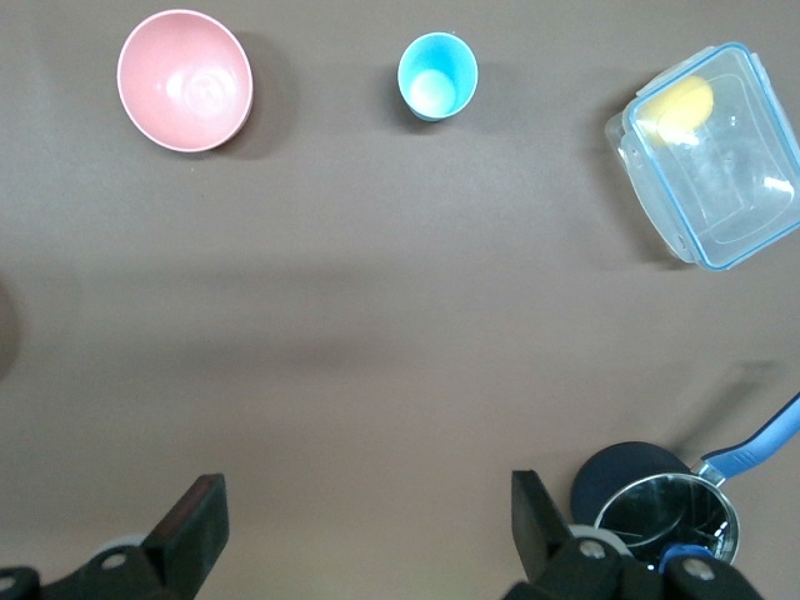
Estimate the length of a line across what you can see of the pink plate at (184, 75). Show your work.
Physical size ≈ 13.1 cm
Edges: (118, 81), (251, 81)
Size in pixels = 251 - 118 = 133 px
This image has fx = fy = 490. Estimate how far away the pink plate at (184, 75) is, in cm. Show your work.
Distance = focal length · physical size / size in pixels = 490 · 13.1 / 133 = 48.3 cm
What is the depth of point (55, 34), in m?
0.520
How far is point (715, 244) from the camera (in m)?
0.529
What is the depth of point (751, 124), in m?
0.499
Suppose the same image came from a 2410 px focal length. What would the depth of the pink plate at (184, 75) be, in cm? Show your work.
Distance = focal length · physical size / size in pixels = 2410 · 13.1 / 133 = 237.4 cm
